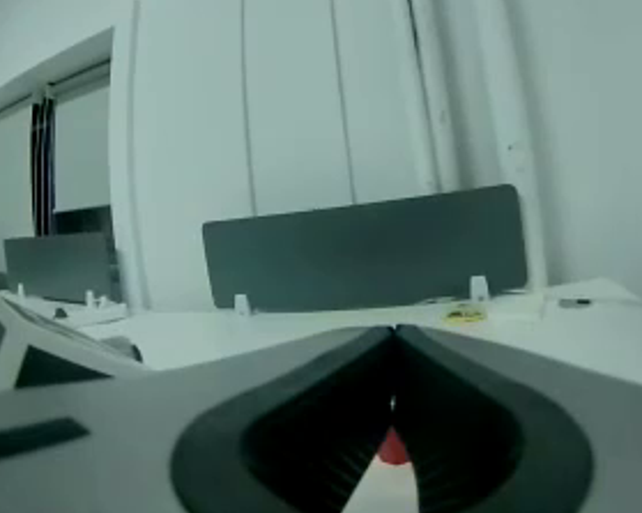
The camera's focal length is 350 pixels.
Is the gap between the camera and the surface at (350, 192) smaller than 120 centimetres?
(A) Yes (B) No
(A) Yes
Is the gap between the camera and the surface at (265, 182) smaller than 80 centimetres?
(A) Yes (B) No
(B) No
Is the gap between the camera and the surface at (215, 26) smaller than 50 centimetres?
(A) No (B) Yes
(A) No
